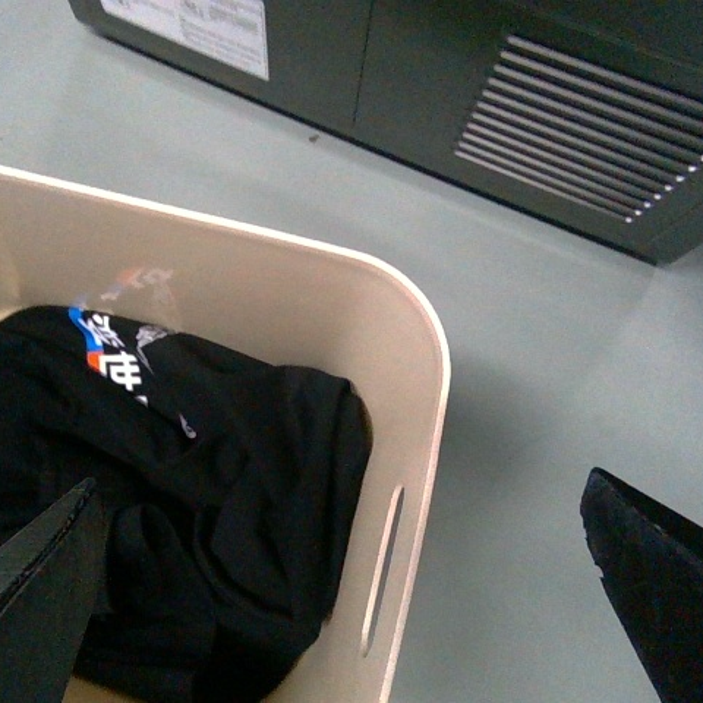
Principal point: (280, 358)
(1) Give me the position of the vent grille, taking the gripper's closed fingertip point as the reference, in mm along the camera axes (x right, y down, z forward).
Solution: 208, -172, 291
